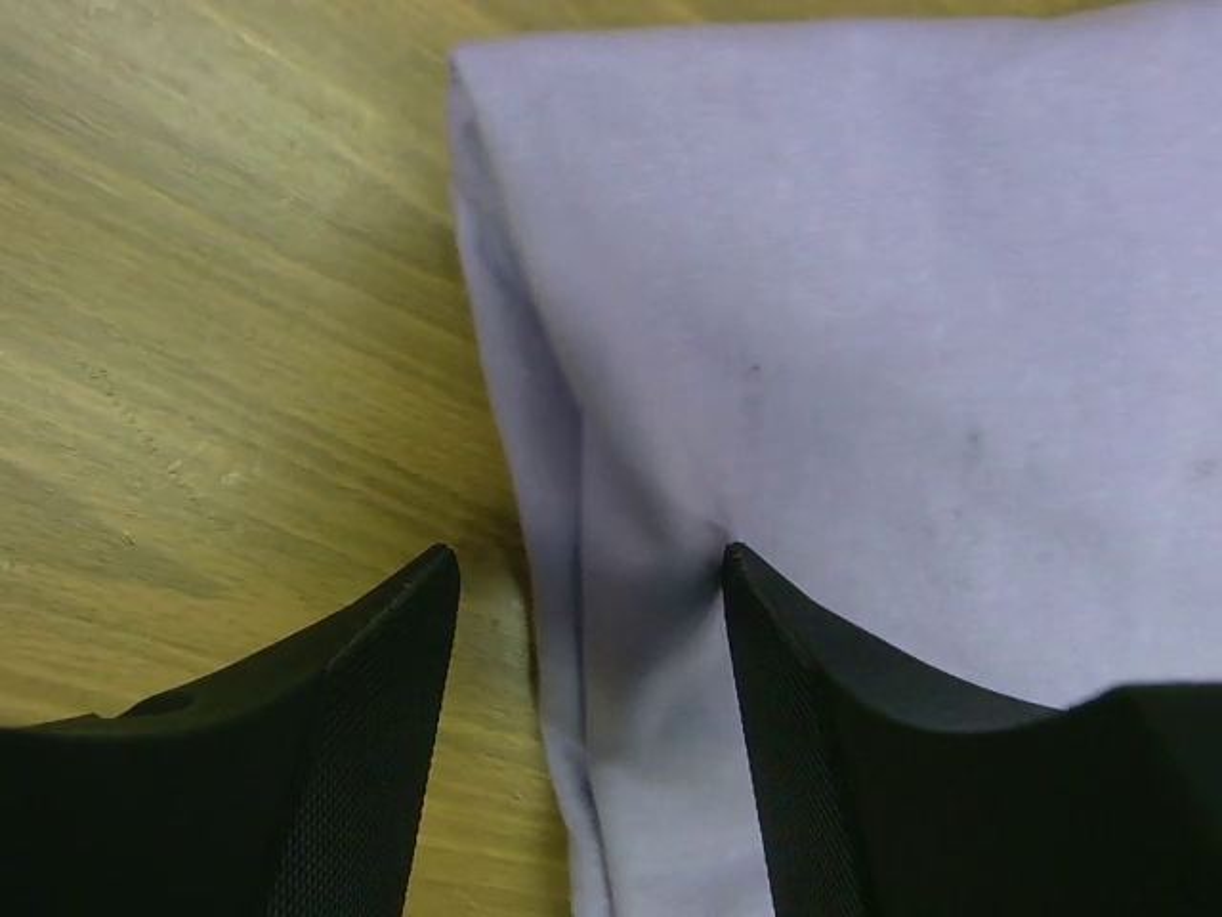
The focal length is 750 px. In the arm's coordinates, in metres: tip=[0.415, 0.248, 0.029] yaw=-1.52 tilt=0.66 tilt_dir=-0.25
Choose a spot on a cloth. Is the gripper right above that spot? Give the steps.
Cloth: at (898, 344)
Going straight down, the gripper lands at: (585, 561)
Gap right in the image ≈ 0.060 m
Gap up in the image ≈ 0.042 m
Image right, in the arm's axes = (cos(yaw), sin(yaw)) = (cos(-1.52), sin(-1.52)) = (0.051, -0.999)
Image up, in the arm's axes = (-sin(yaw), cos(yaw)) = (0.999, 0.051)
Move = gap right × image right + gap up × image up = 0.060 × (0.051, -0.999) + 0.042 × (0.999, 0.051) = (0.045, -0.058) m
Target = tip + move = (0.415, 0.248) + (0.045, -0.058) = (0.460, 0.190) m
Length of the move = √(0.045² + (-0.058)²) = 0.073 m
Lined up (within 0.02 m)? 0.073 ≥ 0.02, so no
